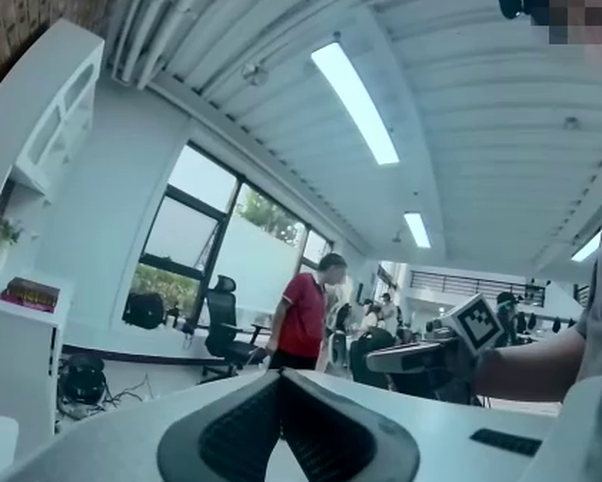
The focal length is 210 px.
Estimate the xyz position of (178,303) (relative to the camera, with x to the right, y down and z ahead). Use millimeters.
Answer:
(-1492, 754, 2297)

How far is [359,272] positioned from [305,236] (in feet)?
4.93

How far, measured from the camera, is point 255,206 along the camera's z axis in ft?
10.59

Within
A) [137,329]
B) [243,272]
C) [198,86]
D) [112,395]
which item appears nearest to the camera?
[112,395]

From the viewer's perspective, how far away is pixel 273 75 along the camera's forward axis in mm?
1729

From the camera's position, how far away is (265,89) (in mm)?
1903

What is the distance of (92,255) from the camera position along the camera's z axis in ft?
4.58

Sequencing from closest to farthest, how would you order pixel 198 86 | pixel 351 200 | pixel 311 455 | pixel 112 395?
pixel 311 455, pixel 112 395, pixel 198 86, pixel 351 200

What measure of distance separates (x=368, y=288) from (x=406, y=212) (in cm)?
223.3

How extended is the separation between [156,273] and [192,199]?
3.284ft

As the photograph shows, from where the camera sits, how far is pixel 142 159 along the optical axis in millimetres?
1746

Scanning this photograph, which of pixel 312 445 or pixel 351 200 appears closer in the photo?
pixel 312 445

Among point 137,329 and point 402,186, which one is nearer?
point 137,329

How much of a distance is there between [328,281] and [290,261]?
2253 millimetres

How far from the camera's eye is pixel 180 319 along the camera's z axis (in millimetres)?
2169

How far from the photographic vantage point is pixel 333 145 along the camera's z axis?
2481 millimetres

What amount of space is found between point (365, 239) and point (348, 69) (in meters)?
4.00

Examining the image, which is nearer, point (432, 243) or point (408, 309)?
point (432, 243)

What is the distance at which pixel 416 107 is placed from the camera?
1.50m

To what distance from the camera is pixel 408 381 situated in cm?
25.4

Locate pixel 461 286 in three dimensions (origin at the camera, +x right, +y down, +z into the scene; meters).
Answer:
(3.664, 0.949, 4.346)

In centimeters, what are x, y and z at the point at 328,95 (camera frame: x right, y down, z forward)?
(27.2, -134.4, 183.3)

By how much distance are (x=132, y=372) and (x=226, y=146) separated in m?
2.70
